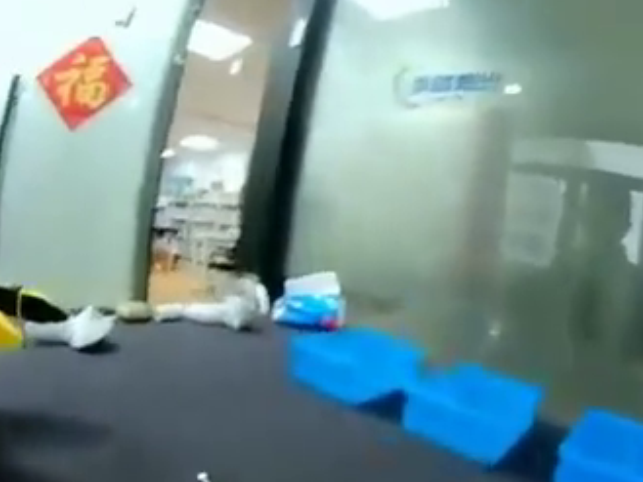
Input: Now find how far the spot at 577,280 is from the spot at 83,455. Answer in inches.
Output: Roughly 25.8 in.
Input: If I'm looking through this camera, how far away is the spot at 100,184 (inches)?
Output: 62.6 in.
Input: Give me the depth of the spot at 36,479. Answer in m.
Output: That's 0.208 m.
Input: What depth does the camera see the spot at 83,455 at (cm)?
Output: 25.5 cm or so.
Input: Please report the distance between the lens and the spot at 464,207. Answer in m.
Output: I'd say 0.697 m.
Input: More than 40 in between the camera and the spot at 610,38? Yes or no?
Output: no
